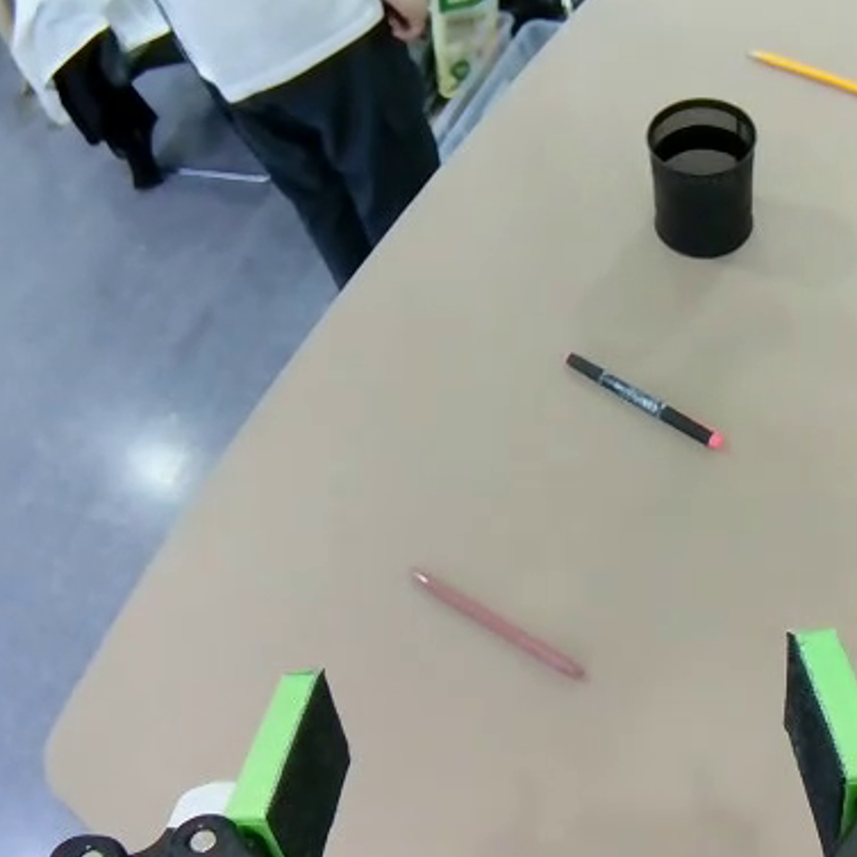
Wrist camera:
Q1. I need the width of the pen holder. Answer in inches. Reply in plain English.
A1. My estimate is 3 in.

